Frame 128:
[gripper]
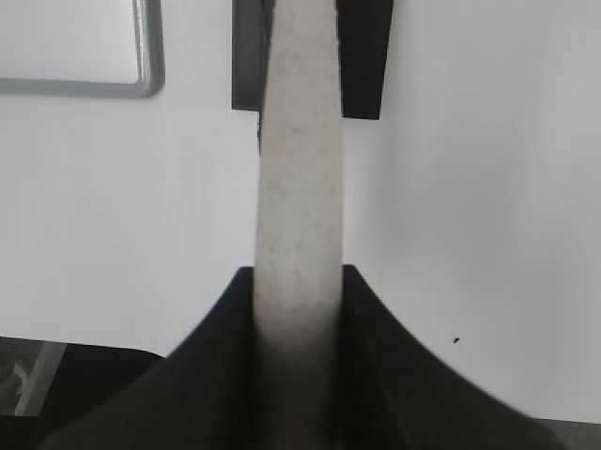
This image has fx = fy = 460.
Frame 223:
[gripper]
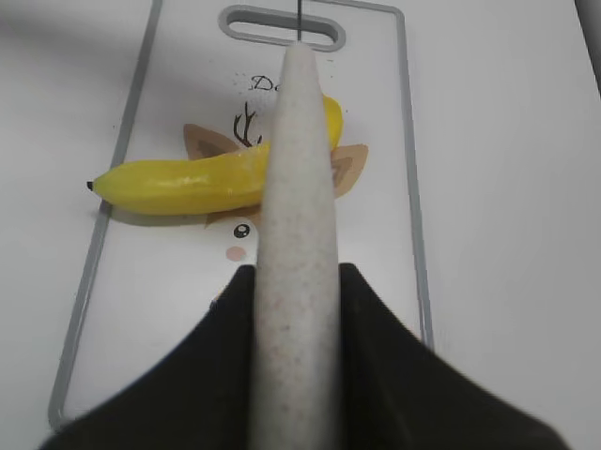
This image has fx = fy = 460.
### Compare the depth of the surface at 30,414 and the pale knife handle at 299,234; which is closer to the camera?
The pale knife handle at 299,234.

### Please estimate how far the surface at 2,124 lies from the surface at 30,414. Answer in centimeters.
20.1 centimetres.

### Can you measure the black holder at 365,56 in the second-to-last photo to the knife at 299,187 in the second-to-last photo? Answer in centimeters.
15.7 centimetres.

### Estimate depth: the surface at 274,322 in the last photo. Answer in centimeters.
9.1 centimetres.

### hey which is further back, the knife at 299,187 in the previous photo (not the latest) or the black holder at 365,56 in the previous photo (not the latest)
The black holder.

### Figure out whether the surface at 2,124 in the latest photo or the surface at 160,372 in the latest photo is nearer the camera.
The surface at 160,372 in the latest photo.

